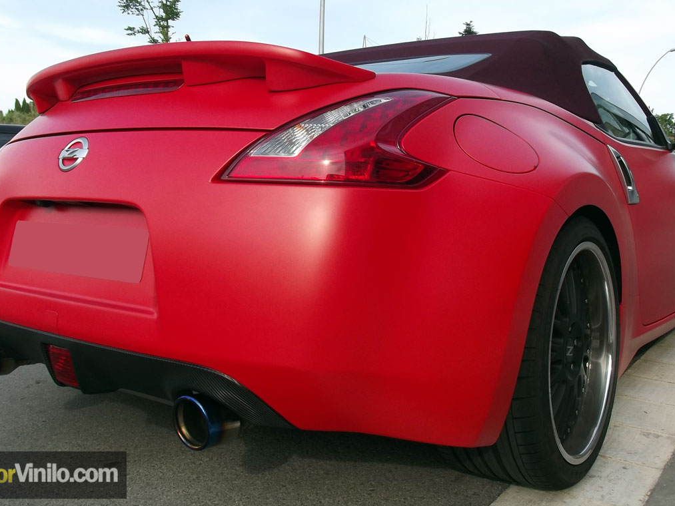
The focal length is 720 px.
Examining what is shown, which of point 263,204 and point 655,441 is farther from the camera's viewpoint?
point 655,441

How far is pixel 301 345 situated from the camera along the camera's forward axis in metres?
1.57

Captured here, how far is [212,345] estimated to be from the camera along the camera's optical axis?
1.65 metres

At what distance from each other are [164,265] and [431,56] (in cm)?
169

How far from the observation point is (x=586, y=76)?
278 centimetres

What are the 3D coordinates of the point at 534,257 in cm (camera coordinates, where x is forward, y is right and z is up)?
(175, 48, -1)

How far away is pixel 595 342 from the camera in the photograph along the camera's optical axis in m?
2.34

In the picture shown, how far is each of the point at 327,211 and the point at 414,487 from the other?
96cm

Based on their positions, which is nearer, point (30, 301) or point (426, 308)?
point (426, 308)

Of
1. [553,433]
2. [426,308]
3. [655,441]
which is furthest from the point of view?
[655,441]

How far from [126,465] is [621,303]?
1670mm

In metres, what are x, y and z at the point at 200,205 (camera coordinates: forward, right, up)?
(1.68, -0.32, 0.11)

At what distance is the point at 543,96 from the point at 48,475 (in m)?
2.00

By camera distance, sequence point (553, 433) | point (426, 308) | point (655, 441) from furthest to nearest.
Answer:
point (655, 441)
point (553, 433)
point (426, 308)

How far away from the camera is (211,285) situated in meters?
1.65

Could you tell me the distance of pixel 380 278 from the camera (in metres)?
1.56

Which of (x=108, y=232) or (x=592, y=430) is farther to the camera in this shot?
(x=592, y=430)

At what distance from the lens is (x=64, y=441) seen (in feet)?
7.96

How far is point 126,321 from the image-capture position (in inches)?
69.7

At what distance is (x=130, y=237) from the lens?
1.81m

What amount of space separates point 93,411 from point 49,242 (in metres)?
0.94

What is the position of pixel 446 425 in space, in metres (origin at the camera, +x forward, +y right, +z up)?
(1.69, 0.26, -0.41)

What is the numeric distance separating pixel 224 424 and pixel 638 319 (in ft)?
5.21
